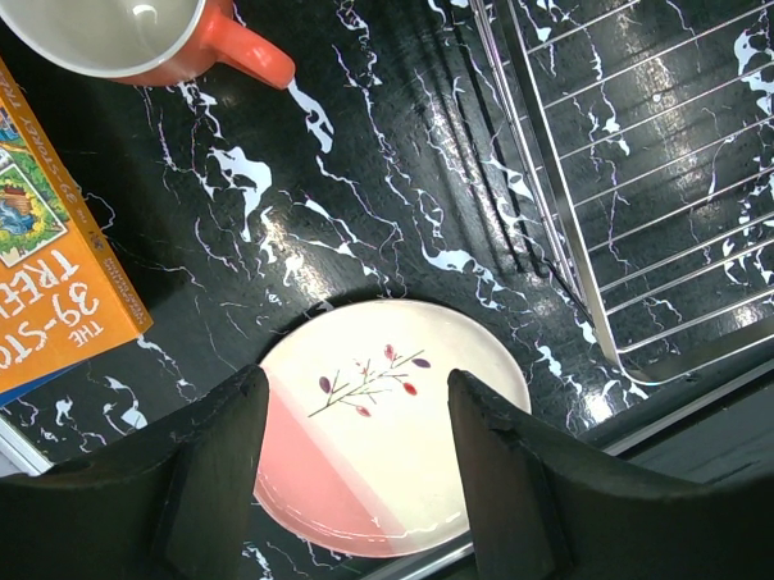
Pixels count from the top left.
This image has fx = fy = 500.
Which is farther from the tips of the gripper's fingers, the orange-red mug @ 148,39 or the green-orange book @ 31,282?
Options: the orange-red mug | the green-orange book
-> the orange-red mug
Which way — left or right — should the gripper slide to line up with the pink-and-cream plate @ 391,423?
Options: right | left
-> right
On screen, must the green-orange book @ 31,282 move down or up to reach the pink-and-cream plate @ 391,423?
Options: down | up
-> down
